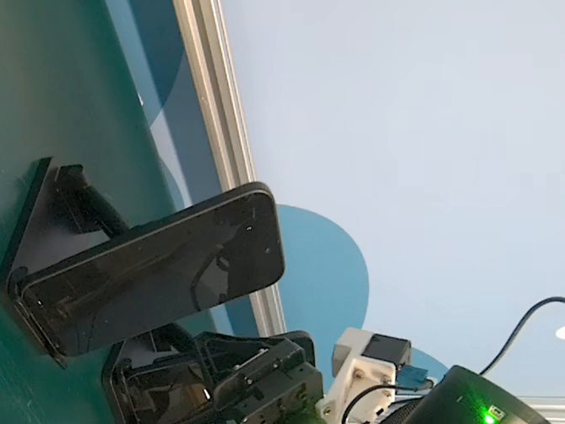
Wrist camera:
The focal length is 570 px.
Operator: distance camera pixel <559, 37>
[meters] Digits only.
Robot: 0.553
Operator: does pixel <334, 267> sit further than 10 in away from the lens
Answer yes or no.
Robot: yes
